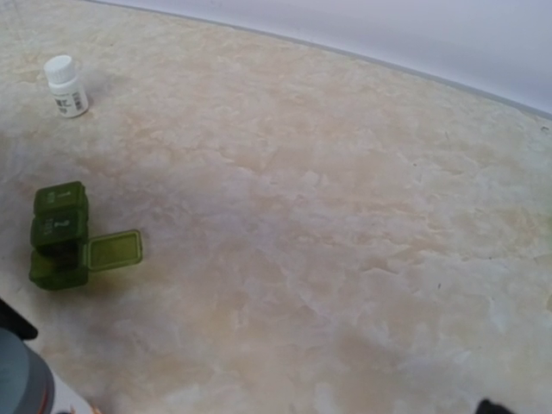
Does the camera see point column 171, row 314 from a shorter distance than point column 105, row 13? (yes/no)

yes

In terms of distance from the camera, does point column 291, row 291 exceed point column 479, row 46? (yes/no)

no

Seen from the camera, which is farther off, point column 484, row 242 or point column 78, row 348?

point column 484, row 242

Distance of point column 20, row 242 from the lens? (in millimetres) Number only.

330

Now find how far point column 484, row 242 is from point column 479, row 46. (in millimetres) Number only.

255

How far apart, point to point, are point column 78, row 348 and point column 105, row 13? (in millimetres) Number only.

503

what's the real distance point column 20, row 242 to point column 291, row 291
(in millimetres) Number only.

223

